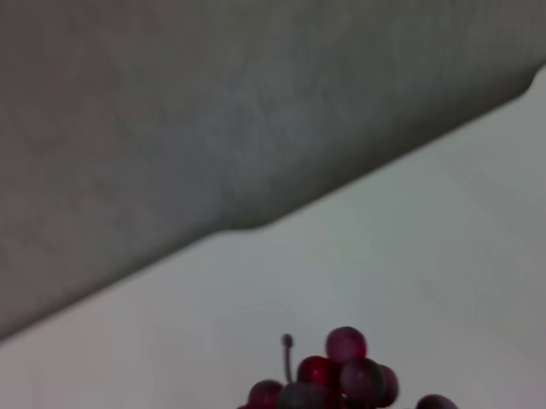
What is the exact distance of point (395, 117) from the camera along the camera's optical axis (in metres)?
0.51

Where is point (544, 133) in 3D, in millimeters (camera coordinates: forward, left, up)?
(504, -266, 71)

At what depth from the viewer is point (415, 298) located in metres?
0.42

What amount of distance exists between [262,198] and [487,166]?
0.21m

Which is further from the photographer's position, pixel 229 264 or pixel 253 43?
pixel 229 264

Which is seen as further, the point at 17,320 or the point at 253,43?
the point at 17,320

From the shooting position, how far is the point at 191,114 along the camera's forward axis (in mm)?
394

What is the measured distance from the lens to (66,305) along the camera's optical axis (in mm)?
471

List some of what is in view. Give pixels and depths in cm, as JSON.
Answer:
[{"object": "grey wall", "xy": [214, 110], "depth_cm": 40.0}]

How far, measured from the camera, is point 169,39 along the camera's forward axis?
343mm

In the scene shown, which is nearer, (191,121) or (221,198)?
(191,121)

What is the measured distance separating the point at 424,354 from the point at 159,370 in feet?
0.67

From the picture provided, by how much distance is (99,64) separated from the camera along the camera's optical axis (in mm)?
333

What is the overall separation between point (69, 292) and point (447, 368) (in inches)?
12.55

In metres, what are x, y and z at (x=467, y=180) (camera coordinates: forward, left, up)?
(0.483, -0.184, 0.025)

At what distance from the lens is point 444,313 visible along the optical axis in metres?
0.41

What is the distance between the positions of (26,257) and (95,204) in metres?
0.07

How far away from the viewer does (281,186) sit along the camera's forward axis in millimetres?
498
